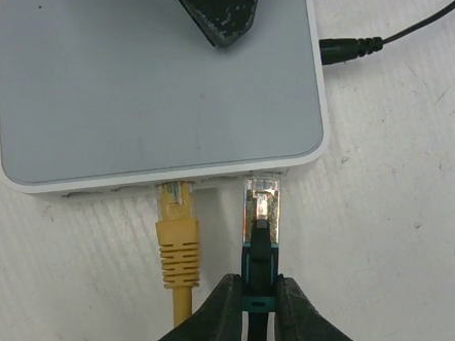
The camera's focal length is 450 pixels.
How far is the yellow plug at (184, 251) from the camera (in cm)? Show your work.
True size ≈ 1.2 cm
Endpoints: (161, 255), (198, 250)
Size in the image = √((198 − 161)² + (255 − 250)²) = 37 px
Distance = focal length × true size / size in the image = 450 × 1.2 / 37 = 14.6 cm
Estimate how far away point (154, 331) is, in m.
0.176
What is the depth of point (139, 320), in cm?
17.5
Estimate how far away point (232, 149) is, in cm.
14.0
